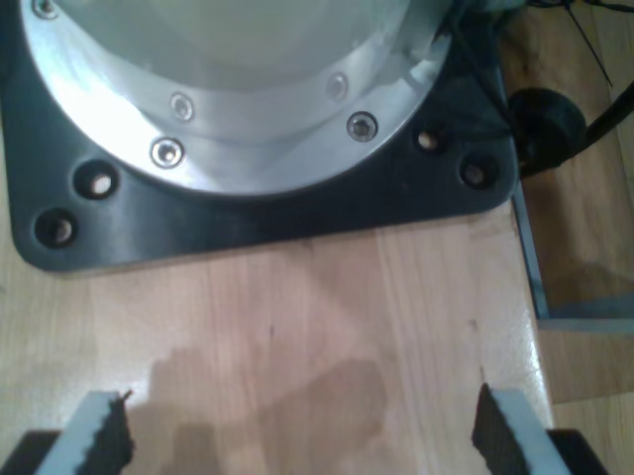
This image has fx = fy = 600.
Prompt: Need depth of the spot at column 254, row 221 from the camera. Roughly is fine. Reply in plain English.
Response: The z-distance from the camera to the spot at column 254, row 221 is 0.16 m.

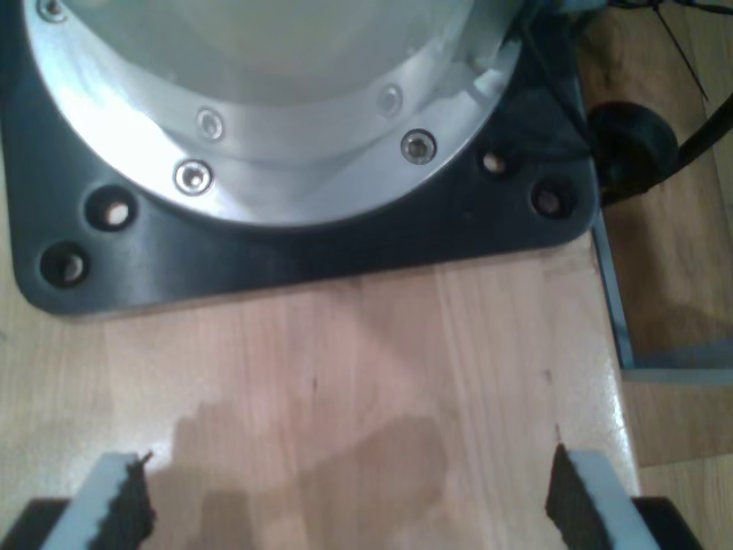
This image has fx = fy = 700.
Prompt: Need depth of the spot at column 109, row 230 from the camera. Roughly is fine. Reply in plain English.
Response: The z-distance from the camera to the spot at column 109, row 230 is 0.17 m.

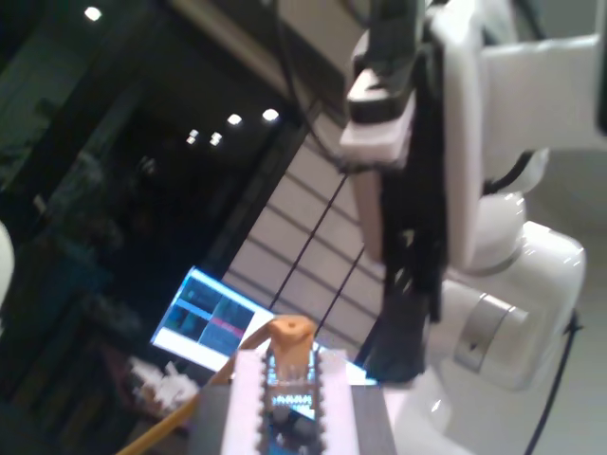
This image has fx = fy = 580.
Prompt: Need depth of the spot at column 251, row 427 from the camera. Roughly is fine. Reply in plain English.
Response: The z-distance from the camera to the spot at column 251, row 427 is 0.11 m.

